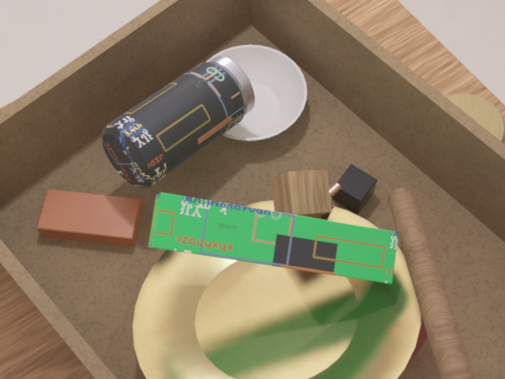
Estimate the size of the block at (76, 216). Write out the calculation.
Real size ~ 10.0 cm
Opposite edges: (41, 212), (139, 223)
Size in the image = sqrt((139 - 41)**2 + (223 - 212)**2) = 99 px
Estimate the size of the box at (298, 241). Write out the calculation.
Real size ~ 20.5 cm
Opposite edges: (152, 219), (394, 256)
Size in the image = sqrt((394 - 152)**2 + (256 - 219)**2) = 245 px
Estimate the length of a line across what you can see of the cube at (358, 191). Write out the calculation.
Real size ~ 3.5 cm
Opposite edges: (339, 180), (369, 198)
Size in the image = sqrt((369 - 339)**2 + (198 - 180)**2) = 35 px
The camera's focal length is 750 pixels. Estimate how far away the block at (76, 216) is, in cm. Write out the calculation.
Depth = focal length * real size / size in the image = 750 * 10.0 / 99 = 75.8 cm
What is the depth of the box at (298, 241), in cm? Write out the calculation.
Depth = focal length * real size / size in the image = 750 * 20.5 / 245 = 62.8 cm
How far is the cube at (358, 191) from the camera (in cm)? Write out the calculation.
Depth = focal length * real size / size in the image = 750 * 3.5 / 35 = 75.0 cm
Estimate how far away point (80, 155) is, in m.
0.815
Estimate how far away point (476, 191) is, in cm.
74.2
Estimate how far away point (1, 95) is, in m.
1.937
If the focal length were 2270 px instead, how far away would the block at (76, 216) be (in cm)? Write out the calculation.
Depth = focal length * real size / size in the image = 2270 * 10.0 / 99 = 229.3 cm
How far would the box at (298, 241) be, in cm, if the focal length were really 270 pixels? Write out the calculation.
Depth = focal length * real size / size in the image = 270 * 20.5 / 245 = 22.6 cm
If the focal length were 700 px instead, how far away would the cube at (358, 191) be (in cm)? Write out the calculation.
Depth = focal length * real size / size in the image = 700 * 3.5 / 35 = 70.0 cm
